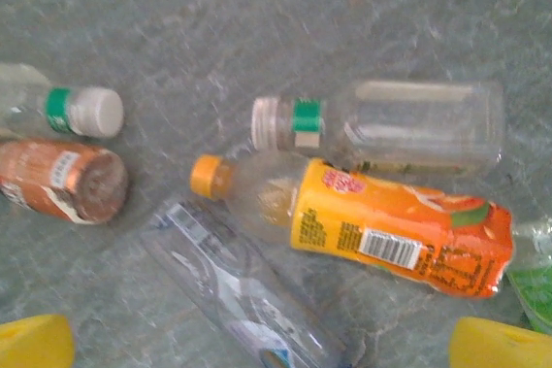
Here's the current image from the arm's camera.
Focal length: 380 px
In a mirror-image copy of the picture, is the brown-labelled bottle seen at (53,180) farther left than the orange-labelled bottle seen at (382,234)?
no

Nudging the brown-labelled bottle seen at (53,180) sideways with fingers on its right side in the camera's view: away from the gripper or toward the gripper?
away from the gripper

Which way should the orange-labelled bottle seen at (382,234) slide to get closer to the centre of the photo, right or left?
left

